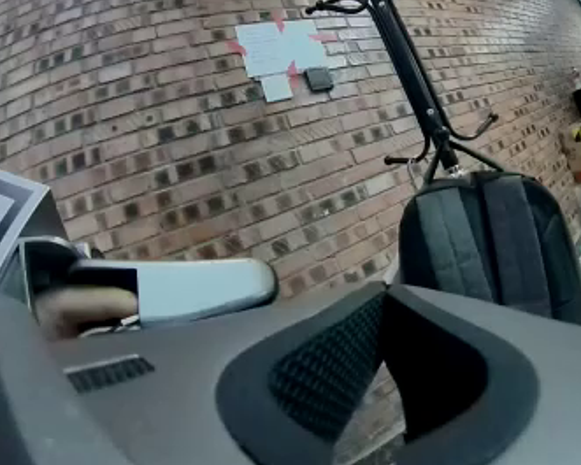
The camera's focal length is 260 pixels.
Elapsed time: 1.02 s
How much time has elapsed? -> The elapsed time is 1.02 s.
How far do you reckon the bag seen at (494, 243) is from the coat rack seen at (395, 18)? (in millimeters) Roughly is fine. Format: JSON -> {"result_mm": 437}
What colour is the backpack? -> Black and dark grey
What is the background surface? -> Brick
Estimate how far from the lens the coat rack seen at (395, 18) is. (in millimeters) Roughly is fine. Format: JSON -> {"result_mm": 355}
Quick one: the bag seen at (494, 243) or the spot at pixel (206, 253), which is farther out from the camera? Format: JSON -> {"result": "spot at pixel (206, 253)"}
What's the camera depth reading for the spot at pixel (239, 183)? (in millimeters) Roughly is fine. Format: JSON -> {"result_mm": 785}
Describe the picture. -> A dark gripper is in the foreground, with a backpack by a black rack with hooks and some taped-up papers against a brick surface.
